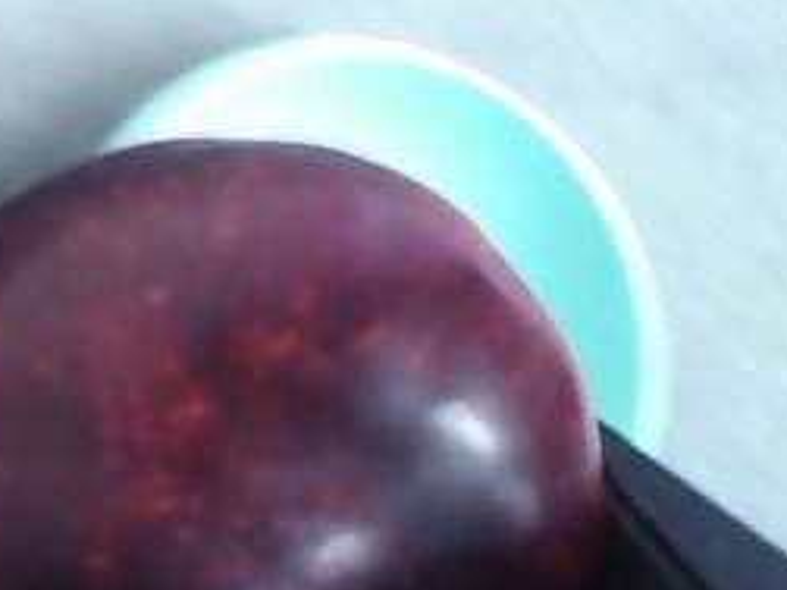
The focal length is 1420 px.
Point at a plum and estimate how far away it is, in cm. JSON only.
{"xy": [236, 513], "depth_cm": 9.8}
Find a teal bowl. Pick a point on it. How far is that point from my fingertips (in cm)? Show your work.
Where the fingertips would meet: pixel (239, 463), depth ≈ 12.3 cm
Teal bowl: pixel (597, 230), depth ≈ 29.7 cm
Forward = object depth − fingertip depth = 29.7 − 12.3 = 17.4 cm
Right of the fingertips ≈ 7.6 cm
Down from the fingertips ≈ -0.7 cm
Total distance = √(forward² + right² + down²) = √(17.4² + 7.6² + (-0.7)²) = 19.0 cm
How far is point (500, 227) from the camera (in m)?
0.316
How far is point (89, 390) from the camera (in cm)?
10.2
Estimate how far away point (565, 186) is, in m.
0.299
